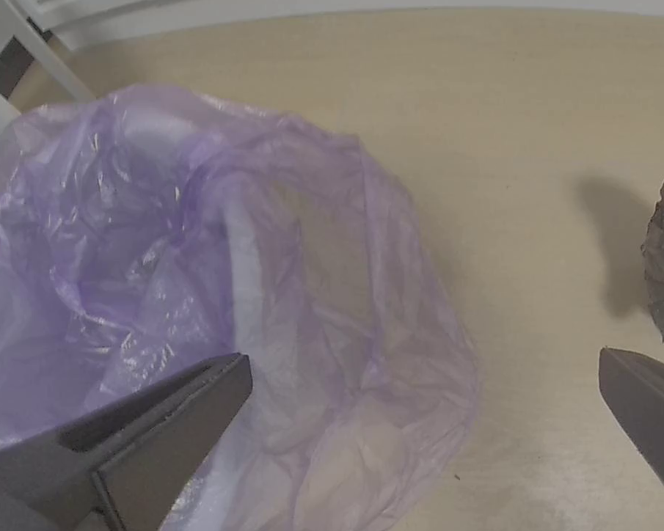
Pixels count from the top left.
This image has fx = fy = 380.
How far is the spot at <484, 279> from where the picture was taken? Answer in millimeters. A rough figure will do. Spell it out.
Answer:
three hundred thirty-one millimetres
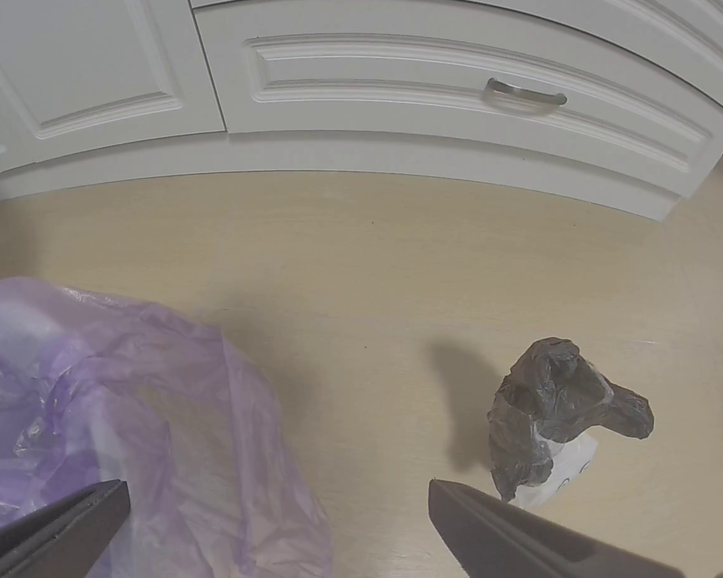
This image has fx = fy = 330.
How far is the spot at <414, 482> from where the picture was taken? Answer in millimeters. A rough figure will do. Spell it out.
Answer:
two hundred ninety-one millimetres
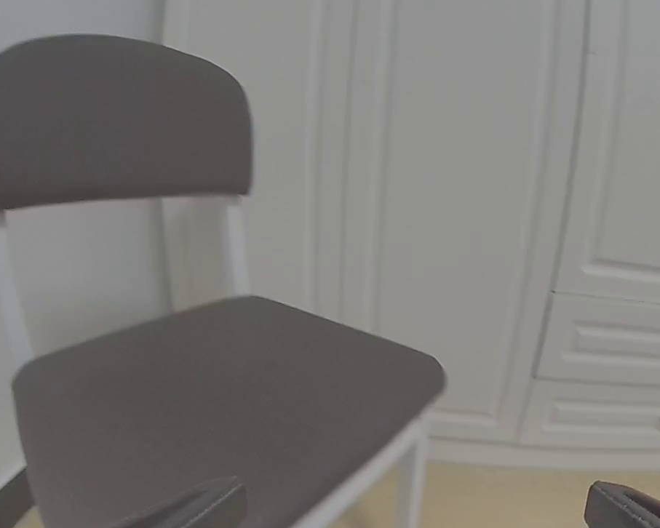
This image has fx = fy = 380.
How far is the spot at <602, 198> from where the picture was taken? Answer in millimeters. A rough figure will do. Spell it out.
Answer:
five hundred fifty-five millimetres
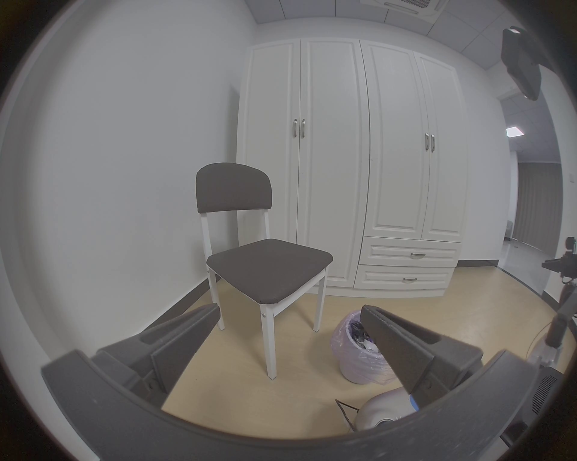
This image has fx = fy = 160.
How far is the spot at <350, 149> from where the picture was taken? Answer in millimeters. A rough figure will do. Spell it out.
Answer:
seven hundred sixty-seven millimetres
